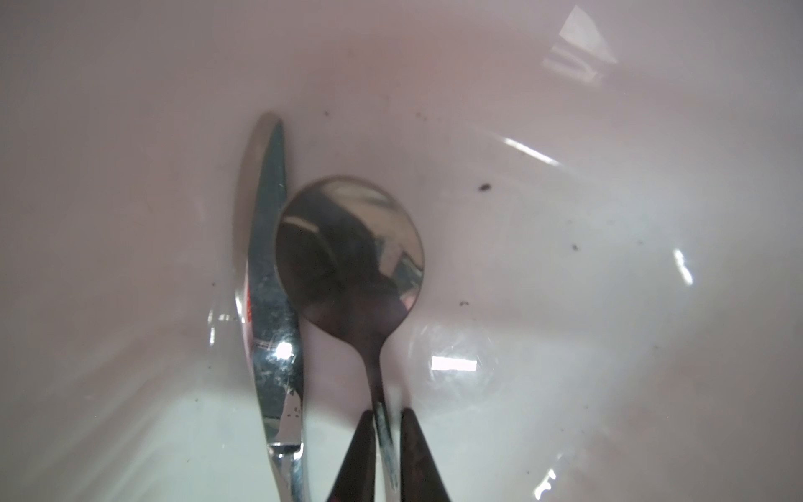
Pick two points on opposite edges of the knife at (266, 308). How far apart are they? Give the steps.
Real size ≈ 1.5 cm
Opposite edges: (238, 311), (291, 307)
Size in pixels = √((291 - 238)² + (311 - 307)²) = 53 px
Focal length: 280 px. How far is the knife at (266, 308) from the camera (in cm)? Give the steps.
Depth = focal length × real size / size in pixels = 280 × 1.5 / 53 = 7.9 cm
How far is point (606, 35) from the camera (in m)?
0.060
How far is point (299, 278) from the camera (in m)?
0.074
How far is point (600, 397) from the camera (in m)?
0.096
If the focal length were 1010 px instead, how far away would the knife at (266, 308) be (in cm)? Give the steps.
Depth = focal length × real size / size in pixels = 1010 × 1.5 / 53 = 28.6 cm
